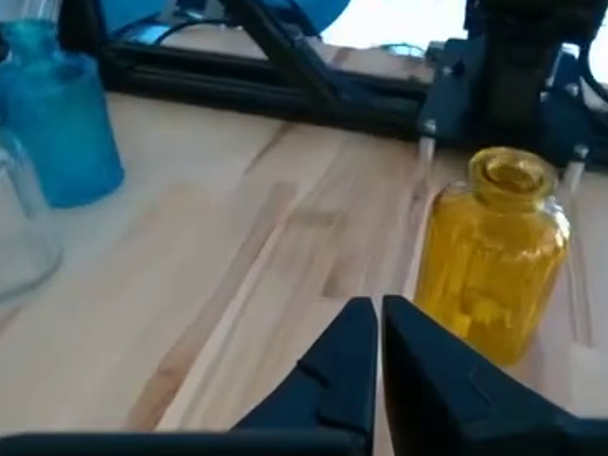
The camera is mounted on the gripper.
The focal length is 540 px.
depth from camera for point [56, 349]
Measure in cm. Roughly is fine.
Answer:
27 cm
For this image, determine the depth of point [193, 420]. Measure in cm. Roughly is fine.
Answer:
24 cm
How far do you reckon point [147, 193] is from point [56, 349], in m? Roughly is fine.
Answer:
0.13 m
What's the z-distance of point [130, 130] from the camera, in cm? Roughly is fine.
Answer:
44 cm
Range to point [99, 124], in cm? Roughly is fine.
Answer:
35 cm
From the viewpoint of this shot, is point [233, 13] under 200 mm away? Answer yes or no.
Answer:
no
